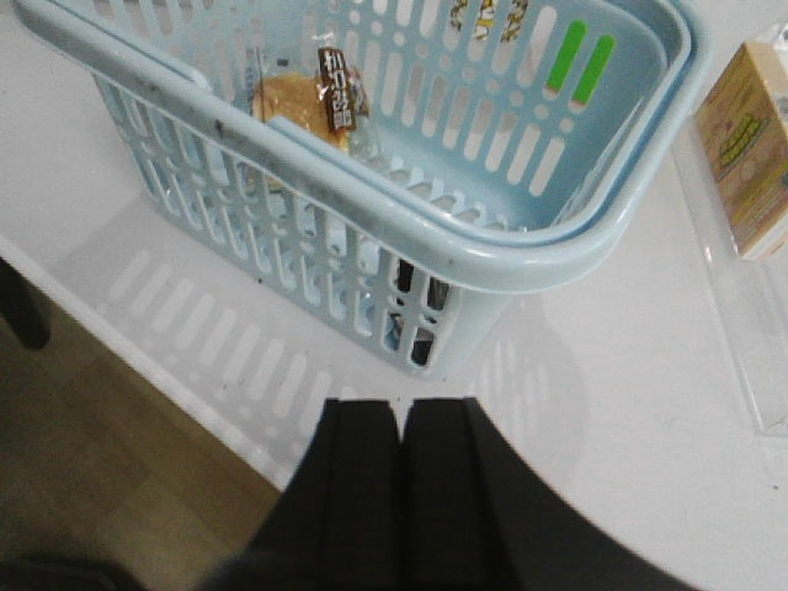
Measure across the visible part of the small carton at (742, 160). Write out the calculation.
Actual size ≈ 16.9 cm
Edges: (742, 47), (742, 256)
Size in pixels = 256 − 47 = 209 px
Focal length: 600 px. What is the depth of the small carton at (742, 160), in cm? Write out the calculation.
Distance = focal length × actual size / size in pixels = 600 × 16.9 / 209 = 48.5 cm
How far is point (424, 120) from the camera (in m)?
0.47
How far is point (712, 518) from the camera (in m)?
0.36
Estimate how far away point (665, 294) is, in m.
0.45
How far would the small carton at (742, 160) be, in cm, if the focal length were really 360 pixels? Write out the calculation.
Distance = focal length × actual size / size in pixels = 360 × 16.9 / 209 = 29.1 cm
